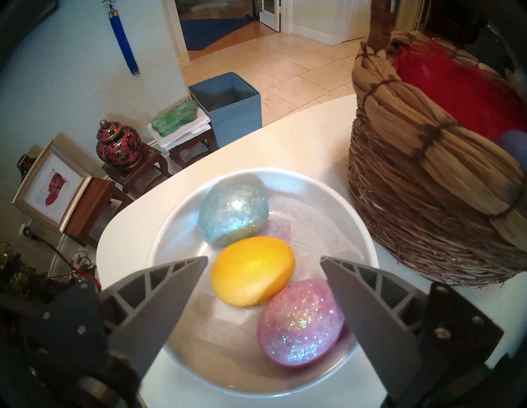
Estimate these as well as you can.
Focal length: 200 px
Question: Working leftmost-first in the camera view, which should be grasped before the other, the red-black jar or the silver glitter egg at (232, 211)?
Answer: the red-black jar

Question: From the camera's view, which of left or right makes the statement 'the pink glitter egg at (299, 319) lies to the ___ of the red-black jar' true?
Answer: right

